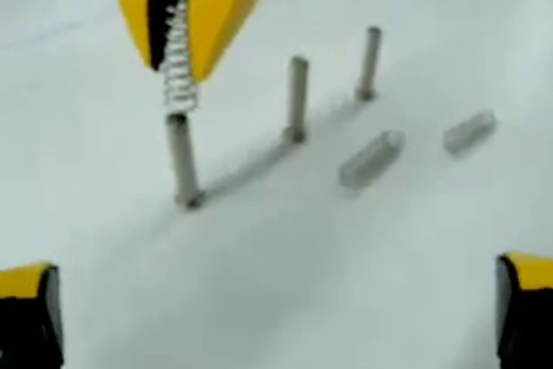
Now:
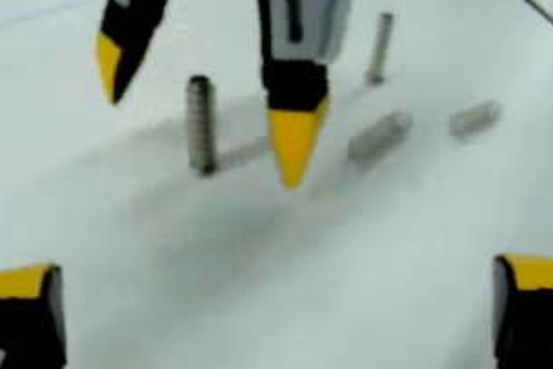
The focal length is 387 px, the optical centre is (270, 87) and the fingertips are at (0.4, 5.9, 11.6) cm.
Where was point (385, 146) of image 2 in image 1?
[378, 167]
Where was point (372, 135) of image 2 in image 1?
[363, 157]
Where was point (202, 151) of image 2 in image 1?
[185, 184]
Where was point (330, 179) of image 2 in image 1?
[321, 202]
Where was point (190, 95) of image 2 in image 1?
[168, 130]
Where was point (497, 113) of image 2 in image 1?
[492, 123]
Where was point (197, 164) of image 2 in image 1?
[181, 198]
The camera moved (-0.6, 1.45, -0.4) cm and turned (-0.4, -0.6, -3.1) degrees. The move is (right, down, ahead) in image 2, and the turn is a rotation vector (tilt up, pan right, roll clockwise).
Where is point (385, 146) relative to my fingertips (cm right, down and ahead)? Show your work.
Match in image 1: (378, 167)
Lens distortion: small
Without the rotation = (378, 167) rotated by (0.4, 0.6, 3.1) degrees = (378, 170)
Parallax in y = 170 − 146 = 24 px
Pixels from centre = 170 − 87 = 83 px
Depth = (focal length × move down − pixels from centre × move ahead) ÷ parallax = (387 × 1.45 − 83 × (-0.4)) ÷ 24 = (561.15 − (-33.2)) ÷ 24 = 594.35 ÷ 24 = 24.8 cm
Right of the camera ≈ 7.7 cm
Down from the camera ≈ 4.0 cm
Offset = (right, down, depth) − fingertips = (7.7, 4.0, 24.8) − (0.4, 5.9, 11.6) = (7.3, -1.9, 13.2) cm
Is that point where the fingertips would close? no
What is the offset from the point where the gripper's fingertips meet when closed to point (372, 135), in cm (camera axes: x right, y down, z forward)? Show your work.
Match in image 1: (363, 157)
Lens distortion: small
Without the rotation = (363, 157) rotated by (0.4, 0.6, 3.1) degrees = (363, 159)
Parallax in y = 159 − 135 = 24 px
Pixels from centre = 159 − 87 = 72 px
Depth = (focal length × move down − pixels from centre × move ahead) ÷ parallax = (387 × 1.45 − 72 × (-0.4)) ÷ 24 = (561.15 − (-28.8)) ÷ 24 = 589.95 ÷ 24 = 24.6 cm
Right of the camera = (x − centre x) × depth ÷ focal length = (372 − 270) × 24.6 ÷ 387 = 6.5 cm
Down from the camera = (y − centre y) × depth ÷ focal length = (135 − 87) × 24.6 ÷ 387 = 3.1 cm
Offset = (right, down, depth) − fingertips = (6.5, 3.1, 24.6) − (0.4, 5.9, 11.6) = (6.1, -2.8, 13.0) cm
Is that point where the fingertips would close? no
